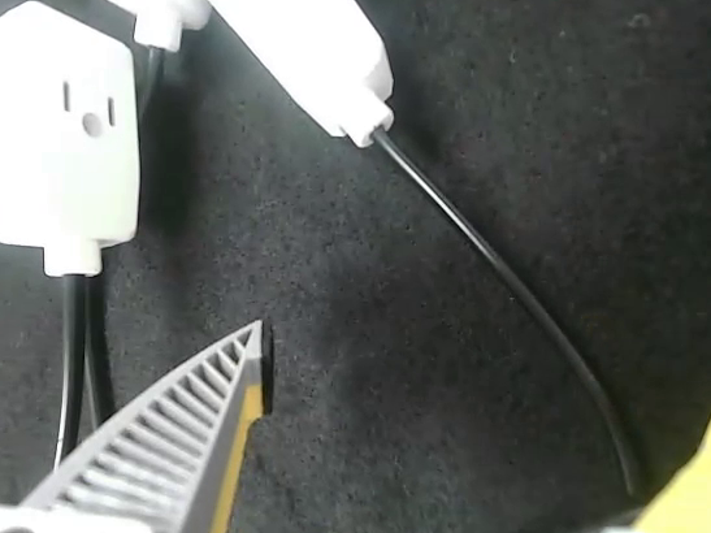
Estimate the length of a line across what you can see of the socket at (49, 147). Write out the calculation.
Actual span ≈ 5.2 cm
Opposite edges: (3, 243), (104, 35)
Span in the image = √((104 − 3)² + (243 − 35)²) = 231 px
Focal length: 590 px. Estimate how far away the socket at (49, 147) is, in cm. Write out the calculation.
Distance from the camera = focal length × actual span / span in the image = 590 × 5.2 / 231 = 13.3 cm
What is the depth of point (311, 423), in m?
0.140
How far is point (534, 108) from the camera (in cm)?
12.6
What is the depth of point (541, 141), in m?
0.126
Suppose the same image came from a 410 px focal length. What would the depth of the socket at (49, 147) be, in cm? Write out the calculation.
Distance from the camera = focal length × actual span / span in the image = 410 × 5.2 / 231 = 9.2 cm
